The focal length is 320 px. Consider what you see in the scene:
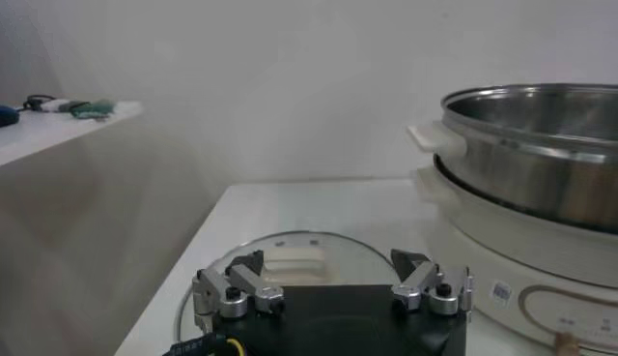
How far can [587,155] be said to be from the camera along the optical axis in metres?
0.23

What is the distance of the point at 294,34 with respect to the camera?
611 mm

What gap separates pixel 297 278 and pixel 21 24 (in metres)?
0.76

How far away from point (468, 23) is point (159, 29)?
0.59 metres

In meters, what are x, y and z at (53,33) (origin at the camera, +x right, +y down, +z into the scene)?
(-0.527, -0.300, 0.640)

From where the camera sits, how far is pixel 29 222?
0.82 metres

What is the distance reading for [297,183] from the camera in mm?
722

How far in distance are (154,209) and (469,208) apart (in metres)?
0.72

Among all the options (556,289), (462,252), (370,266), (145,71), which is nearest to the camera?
(556,289)

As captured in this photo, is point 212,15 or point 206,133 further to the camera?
point 206,133

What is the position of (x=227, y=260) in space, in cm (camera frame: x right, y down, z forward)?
(-12.8, 12.0, 47.9)

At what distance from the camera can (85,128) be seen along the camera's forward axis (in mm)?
445

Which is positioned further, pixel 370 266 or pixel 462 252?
pixel 370 266

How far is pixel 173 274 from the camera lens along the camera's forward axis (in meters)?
0.46

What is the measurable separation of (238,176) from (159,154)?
0.612 feet

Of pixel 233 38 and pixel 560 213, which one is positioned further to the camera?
pixel 233 38

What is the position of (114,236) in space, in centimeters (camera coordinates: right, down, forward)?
(-51.8, 14.5, 82.3)

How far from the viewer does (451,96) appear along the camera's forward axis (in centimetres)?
42.0

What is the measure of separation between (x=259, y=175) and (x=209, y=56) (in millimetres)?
270

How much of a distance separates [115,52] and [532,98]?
761mm

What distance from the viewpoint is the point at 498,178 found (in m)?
0.29

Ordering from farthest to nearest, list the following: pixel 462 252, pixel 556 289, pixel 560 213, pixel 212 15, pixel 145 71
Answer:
1. pixel 145 71
2. pixel 212 15
3. pixel 462 252
4. pixel 556 289
5. pixel 560 213

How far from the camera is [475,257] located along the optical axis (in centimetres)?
33.7
